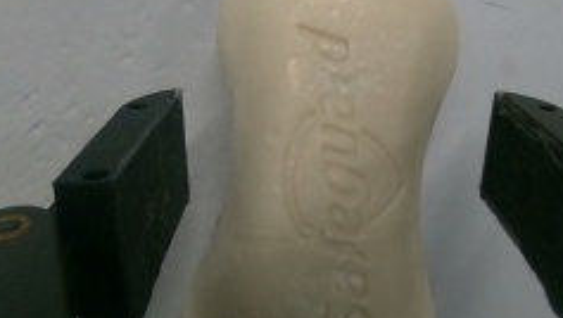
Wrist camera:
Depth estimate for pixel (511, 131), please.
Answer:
3.6 inches
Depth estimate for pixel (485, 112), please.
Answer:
5.1 inches
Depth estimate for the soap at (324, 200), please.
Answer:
3.7 inches
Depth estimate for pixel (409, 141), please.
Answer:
3.9 inches
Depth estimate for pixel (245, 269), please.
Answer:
3.8 inches
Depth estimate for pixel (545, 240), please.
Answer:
3.3 inches
